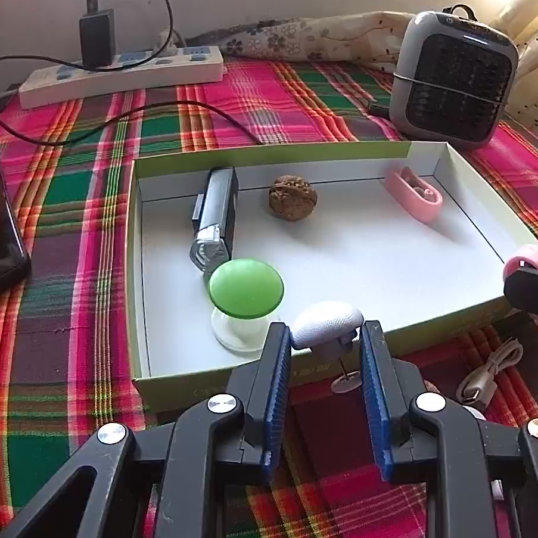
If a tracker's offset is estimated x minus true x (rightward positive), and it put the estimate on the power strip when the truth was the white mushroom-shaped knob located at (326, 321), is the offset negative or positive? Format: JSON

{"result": "negative"}

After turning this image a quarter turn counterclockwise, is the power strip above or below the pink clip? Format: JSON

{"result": "below"}

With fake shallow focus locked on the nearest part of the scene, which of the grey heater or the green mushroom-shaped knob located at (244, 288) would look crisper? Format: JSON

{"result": "the green mushroom-shaped knob"}

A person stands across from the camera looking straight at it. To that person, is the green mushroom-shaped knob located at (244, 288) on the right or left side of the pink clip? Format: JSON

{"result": "right"}

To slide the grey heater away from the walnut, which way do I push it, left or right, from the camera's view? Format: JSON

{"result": "right"}

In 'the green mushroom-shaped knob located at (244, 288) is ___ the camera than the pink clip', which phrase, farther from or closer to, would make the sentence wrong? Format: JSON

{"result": "farther from"}

